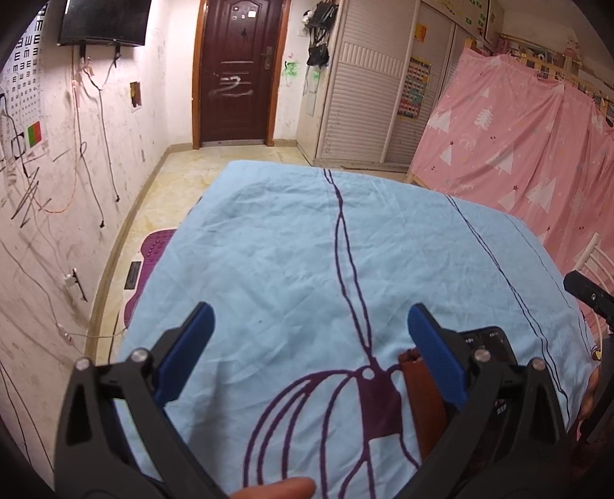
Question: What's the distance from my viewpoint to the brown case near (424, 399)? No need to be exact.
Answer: Roughly 0.10 m.

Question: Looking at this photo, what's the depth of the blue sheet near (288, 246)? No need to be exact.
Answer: Roughly 0.19 m.

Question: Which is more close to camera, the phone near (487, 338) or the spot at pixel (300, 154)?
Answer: The phone near (487, 338).

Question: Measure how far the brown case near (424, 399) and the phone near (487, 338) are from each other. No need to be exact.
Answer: Roughly 0.07 m.

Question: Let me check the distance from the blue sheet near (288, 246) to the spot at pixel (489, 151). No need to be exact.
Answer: Roughly 1.66 m.

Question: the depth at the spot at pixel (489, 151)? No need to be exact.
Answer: Roughly 1.16 m.

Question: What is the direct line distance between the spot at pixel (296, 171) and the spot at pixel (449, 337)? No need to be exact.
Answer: Roughly 0.27 m.

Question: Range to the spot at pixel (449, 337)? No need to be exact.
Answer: Roughly 0.08 m.

